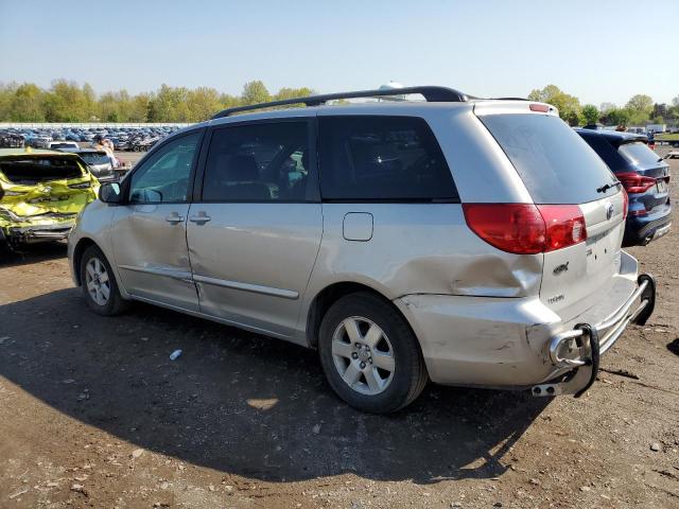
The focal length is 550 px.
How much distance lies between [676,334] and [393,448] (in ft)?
10.0

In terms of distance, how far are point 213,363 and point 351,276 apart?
1705 mm

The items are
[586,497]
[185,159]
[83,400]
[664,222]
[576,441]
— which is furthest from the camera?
[664,222]

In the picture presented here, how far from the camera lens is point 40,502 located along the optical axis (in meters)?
2.77

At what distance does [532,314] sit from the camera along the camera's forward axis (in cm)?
278

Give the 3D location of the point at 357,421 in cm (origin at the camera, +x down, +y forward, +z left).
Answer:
(104, 344, -11)

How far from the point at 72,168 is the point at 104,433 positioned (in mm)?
6920

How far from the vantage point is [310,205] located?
359cm

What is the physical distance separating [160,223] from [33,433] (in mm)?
1858

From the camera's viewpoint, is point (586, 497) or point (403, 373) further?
point (403, 373)

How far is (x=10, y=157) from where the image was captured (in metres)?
8.22

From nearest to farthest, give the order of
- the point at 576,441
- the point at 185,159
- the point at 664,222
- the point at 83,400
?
1. the point at 576,441
2. the point at 83,400
3. the point at 185,159
4. the point at 664,222

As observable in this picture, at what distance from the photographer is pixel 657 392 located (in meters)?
3.73

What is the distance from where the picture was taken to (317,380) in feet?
13.3

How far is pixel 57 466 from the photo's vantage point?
3074 millimetres

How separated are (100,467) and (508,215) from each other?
8.54ft

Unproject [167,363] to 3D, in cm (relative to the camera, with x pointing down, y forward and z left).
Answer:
(87, 443, 139)

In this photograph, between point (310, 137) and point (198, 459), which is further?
point (310, 137)

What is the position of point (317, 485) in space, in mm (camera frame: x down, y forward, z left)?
(1200, 2867, 113)

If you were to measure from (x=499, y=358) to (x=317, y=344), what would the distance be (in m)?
1.34

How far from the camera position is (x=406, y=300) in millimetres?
3092

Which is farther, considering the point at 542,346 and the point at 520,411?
the point at 520,411

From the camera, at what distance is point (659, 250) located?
797cm
